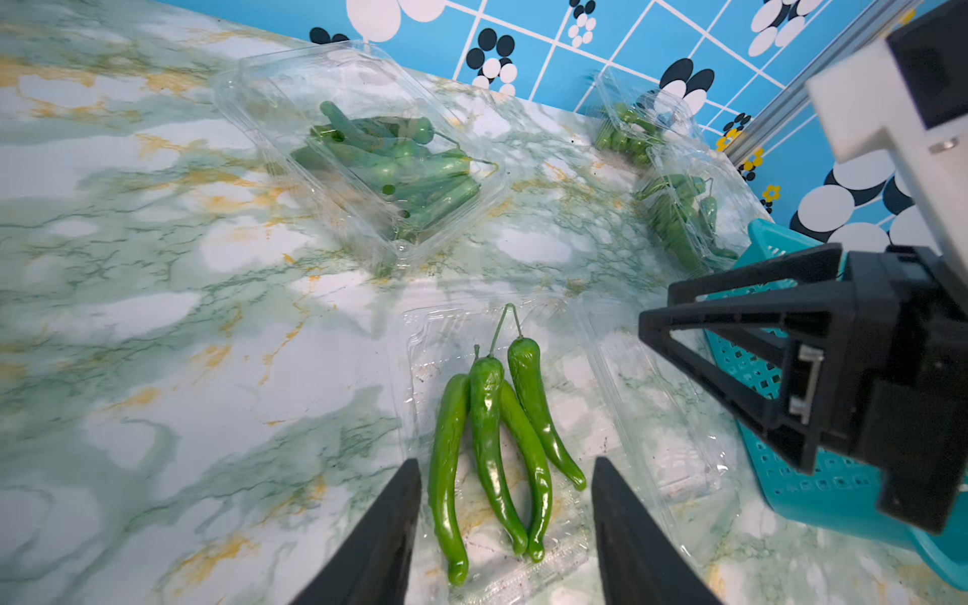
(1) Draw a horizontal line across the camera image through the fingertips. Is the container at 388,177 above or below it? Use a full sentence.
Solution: The container at 388,177 appears above the fingertips in the camera image.
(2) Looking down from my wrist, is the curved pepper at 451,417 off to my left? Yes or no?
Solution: yes
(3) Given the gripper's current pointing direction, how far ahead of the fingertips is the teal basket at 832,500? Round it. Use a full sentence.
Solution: The approach depth from the fingertips to the teal basket at 832,500 is about 9 cm.
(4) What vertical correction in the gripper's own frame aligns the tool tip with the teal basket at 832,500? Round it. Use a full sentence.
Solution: The gripper's vertical error to the teal basket at 832,500, expressed in its own frame, is 16 cm down.
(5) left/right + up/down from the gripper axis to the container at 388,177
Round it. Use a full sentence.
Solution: Aligning the claw with the container at 388,177 in gripper coordinates takes 8 cm left and 4 cm up.
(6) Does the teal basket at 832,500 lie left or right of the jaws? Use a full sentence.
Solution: Aligning the TCP with the teal basket at 832,500 requires a shift to the right.
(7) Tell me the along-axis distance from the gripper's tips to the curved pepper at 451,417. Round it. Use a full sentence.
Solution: For the fingertips to be even with the curved pepper at 451,417, the arm must advance 9 cm.
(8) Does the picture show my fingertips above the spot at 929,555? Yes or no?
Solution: Yes.
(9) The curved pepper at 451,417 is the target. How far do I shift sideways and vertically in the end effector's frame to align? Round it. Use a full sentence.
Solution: The alignment correction needed for the curved pepper at 451,417 in the gripper frame is 3 cm left and 7 cm down.
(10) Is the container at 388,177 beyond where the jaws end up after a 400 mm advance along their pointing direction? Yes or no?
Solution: no
